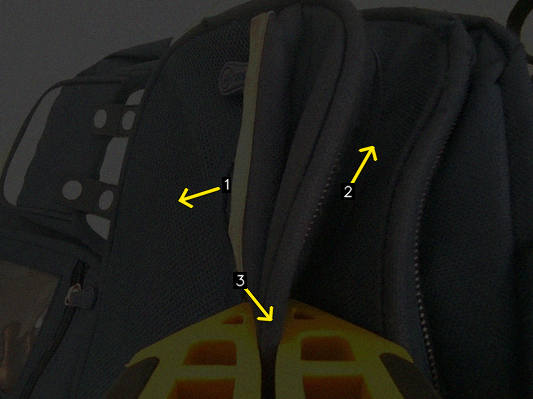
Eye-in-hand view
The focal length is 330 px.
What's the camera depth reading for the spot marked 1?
111mm.
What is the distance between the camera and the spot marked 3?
68mm.
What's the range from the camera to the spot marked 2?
83mm.
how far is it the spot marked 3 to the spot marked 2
49mm.
